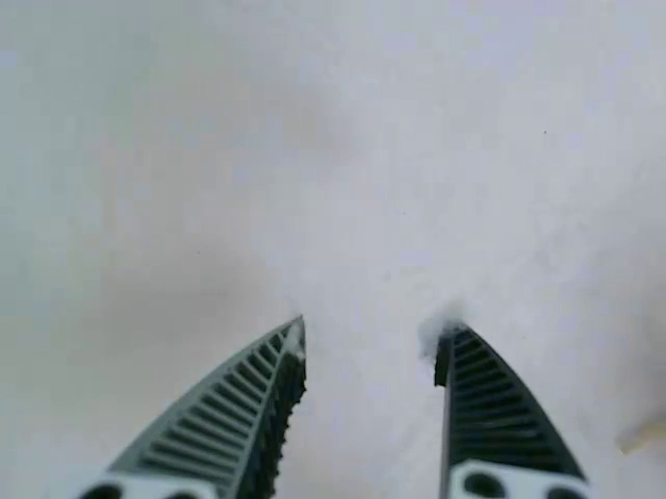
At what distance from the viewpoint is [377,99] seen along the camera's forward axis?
17.7cm

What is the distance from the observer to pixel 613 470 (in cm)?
19.8

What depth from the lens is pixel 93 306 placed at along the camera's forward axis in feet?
0.647

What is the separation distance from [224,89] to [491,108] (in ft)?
0.328

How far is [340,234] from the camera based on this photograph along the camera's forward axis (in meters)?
0.187

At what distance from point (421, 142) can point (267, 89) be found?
61mm

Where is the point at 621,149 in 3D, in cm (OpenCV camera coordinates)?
(11.1, -3.5, 17.6)

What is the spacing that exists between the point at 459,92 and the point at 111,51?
0.131 metres

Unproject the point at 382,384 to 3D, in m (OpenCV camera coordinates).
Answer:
(0.025, 0.058, 0.196)

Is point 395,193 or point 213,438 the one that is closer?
point 213,438

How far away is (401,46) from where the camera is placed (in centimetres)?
17.4

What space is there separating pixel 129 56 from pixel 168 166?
4.3cm

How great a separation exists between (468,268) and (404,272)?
0.99 inches

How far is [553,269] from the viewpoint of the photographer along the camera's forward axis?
0.184 m

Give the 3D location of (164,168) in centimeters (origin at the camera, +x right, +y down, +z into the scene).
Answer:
(-6.2, -2.9, 18.5)

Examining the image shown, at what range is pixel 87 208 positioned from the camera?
190 millimetres

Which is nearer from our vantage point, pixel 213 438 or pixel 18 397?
pixel 213 438

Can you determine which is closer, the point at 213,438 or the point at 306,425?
the point at 213,438

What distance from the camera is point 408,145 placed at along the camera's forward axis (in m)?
0.179

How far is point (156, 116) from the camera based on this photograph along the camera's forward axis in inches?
7.18

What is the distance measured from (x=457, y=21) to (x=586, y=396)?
0.155 m
